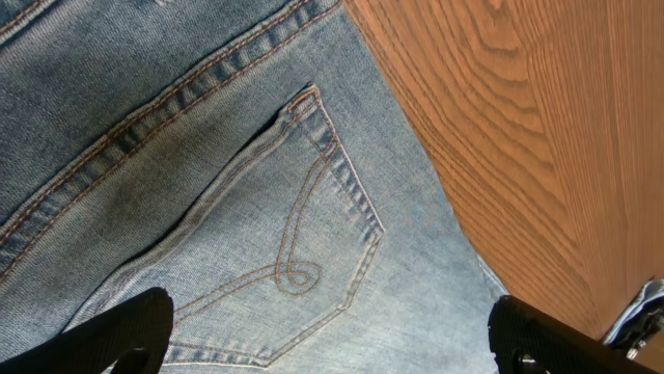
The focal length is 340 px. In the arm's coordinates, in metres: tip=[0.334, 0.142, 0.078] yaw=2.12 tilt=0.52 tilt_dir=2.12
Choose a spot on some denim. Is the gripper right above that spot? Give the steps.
Denim: at (220, 178)
Spot straight below the gripper: (240, 186)
Offset right in the picture ≈ -0.009 m
Offset up in the picture ≈ 0.006 m
Picture right, in the arm's axes = (cos(yaw), sin(yaw)) = (cos(2.12), sin(2.12)) = (-0.522, 0.853)
Picture up, in the arm's axes = (-sin(yaw), cos(yaw)) = (-0.853, -0.522)
Move = offset right * picture right + offset up * picture up = -0.009 * (-0.522, 0.853) + 0.006 * (-0.853, -0.522) = (0.000, -0.011) m
Target = tip + move = (0.334, 0.142) + (0.000, -0.011) = (0.334, 0.131) m
Distance to move = sqrt(0.000^2 + (-0.011)^2) = 0.011 m
Lined up (within 0.02 m)? 0.011 < 0.02, so yes
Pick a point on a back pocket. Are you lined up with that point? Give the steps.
Back pocket: at (259, 264)
Spot straight below the gripper: (240, 186)
Offset right in the picture ≈ 0.006 m
Offset up in the picture ≈ -0.051 m
Picture right, in the arm's axes = (cos(yaw), sin(yaw)) = (cos(2.12), sin(2.12)) = (-0.522, 0.853)
Picture up, in the arm's axes = (-sin(yaw), cos(yaw)) = (-0.853, -0.522)
Move = offset right * picture right + offset up * picture up = 0.006 * (-0.522, 0.853) + (-0.051) * (-0.853, -0.522) = (0.040, 0.032) m
Target = tip + move = (0.334, 0.142) + (0.040, 0.032) = (0.374, 0.174) m
Distance to move = sqrt(0.040^2 + 0.032^2) = 0.051 m
Lined up (within 0.02 m)? 0.051 >= 0.02, so no
